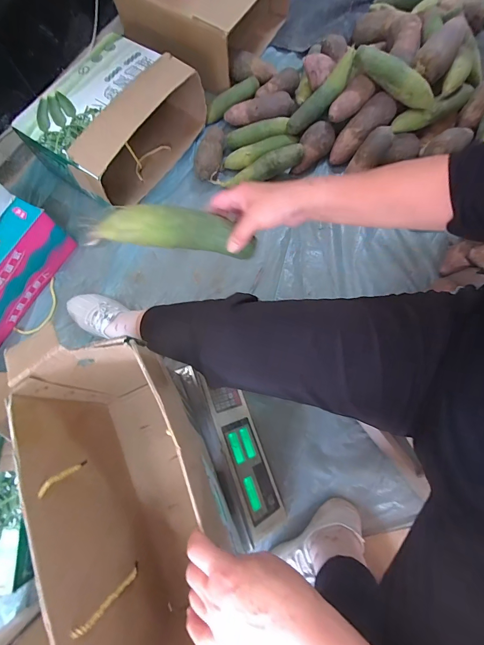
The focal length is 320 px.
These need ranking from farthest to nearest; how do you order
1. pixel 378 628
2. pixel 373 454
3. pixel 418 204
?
1. pixel 373 454
2. pixel 378 628
3. pixel 418 204

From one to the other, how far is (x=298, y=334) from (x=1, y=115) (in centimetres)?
102.0

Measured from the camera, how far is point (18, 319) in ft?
2.439

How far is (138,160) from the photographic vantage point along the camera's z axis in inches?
31.82

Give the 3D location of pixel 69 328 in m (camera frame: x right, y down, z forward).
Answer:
(-0.394, 0.012, 0.737)

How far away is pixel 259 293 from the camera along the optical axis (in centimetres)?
76.3

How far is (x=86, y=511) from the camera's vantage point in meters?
0.410

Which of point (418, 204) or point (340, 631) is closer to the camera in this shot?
point (340, 631)

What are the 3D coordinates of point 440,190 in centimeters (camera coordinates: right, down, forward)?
(21.0, -13.9, 33.6)

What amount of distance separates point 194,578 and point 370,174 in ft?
1.463

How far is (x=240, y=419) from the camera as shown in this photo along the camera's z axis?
65.6 centimetres

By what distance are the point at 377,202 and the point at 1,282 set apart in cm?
71.3

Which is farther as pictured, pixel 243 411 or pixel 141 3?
pixel 141 3

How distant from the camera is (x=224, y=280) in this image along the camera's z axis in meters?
0.773

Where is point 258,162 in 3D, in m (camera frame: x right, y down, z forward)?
(0.040, -0.397, 0.793)

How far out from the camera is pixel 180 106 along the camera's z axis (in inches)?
33.48

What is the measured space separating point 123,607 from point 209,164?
2.766 ft

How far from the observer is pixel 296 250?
2.556 ft

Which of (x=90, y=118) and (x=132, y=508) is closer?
(x=132, y=508)

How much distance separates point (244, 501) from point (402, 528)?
1.054 feet

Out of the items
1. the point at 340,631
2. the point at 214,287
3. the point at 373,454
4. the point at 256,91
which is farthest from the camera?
the point at 256,91

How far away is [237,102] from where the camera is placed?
87.9cm

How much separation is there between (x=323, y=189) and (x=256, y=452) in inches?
19.65
